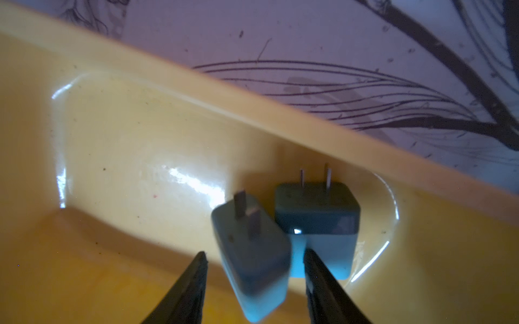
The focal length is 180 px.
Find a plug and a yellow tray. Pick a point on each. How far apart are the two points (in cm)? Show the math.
Plug: at (318, 208), depth ~ 8.9 cm
Yellow tray: at (132, 142), depth ~ 11.3 cm
Offset in the image plane ~ 11.2 cm
Depth offset = 11.3 - 8.9 = 2.4 cm
Distance = sqrt(offset in the image plane**2 + depth offset**2) = sqrt(11.2**2 + 2.4**2) = 11.5 cm
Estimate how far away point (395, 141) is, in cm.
9.9
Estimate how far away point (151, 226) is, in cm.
13.5
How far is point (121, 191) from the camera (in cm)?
12.7
